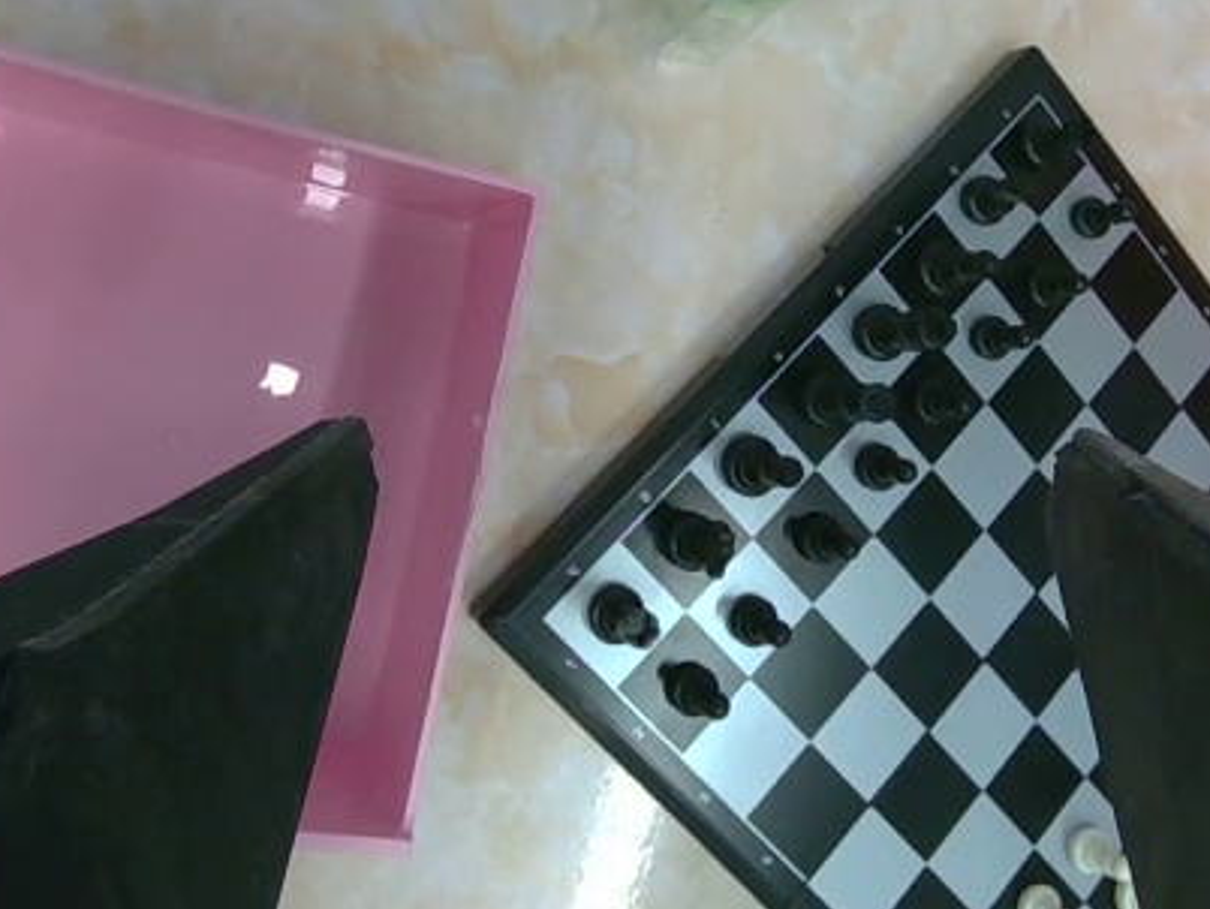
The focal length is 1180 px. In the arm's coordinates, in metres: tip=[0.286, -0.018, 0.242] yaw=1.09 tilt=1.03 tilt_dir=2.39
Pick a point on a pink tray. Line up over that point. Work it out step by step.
Pink tray: at (94, 290)
Going straight down, the gripper lands at: (454, 443)
Offset right in the picture ≈ -0.089 m
Offset up in the picture ≈ 0.041 m
Picture right, in the arm's axes = (cos(yaw), sin(yaw)) = (cos(1.09), sin(1.09)) = (0.462, 0.887)
Picture up, in the arm's axes = (-sin(yaw), cos(yaw)) = (-0.887, 0.462)
Move = offset right × picture right + offset up × picture up = -0.089 × (0.462, 0.887) + 0.041 × (-0.887, 0.462) = (-0.077, -0.060) m
Goal = tip + move = (0.286, -0.018) + (-0.077, -0.060) = (0.209, -0.078) m
Distance to move = √((-0.077)² + (-0.060)²) = 0.098 m
Lined up to begin with (within 0.02 m)? 0.098 ≥ 0.02, so no
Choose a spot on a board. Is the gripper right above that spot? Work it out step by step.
Board: at (898, 772)
Going straight down, the gripper lands at: (454, 443)
Offset right in the picture ≈ 0.159 m
Offset up in the picture ≈ -0.113 m
Picture right, in the arm's axes = (cos(yaw), sin(yaw)) = (cos(1.09), sin(1.09)) = (0.462, 0.887)
Picture up, in the arm's axes = (-sin(yaw), cos(yaw)) = (-0.887, 0.462)
Move = offset right × picture right + offset up × picture up = 0.159 × (0.462, 0.887) + (-0.113) × (-0.887, 0.462) = (0.174, 0.089) m
Goal = tip + move = (0.286, -0.018) + (0.174, 0.089) = (0.460, 0.071) m
Distance to move = √(0.174² + 0.089²) = 0.195 m
Lined up (within 0.02 m)? 0.195 ≥ 0.02, so no
